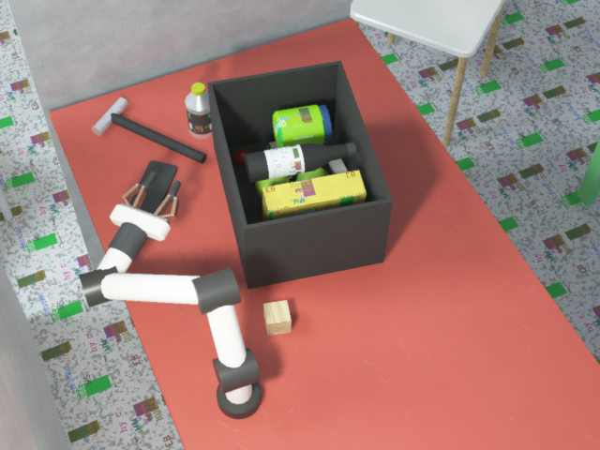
the bottle near [199, 112] depth from viewpoint: 2.15 meters.
sensor-to-spot at pixel [262, 142] distance: 2.22 meters.
estimated depth of the jar near [302, 126]: 2.04 meters.
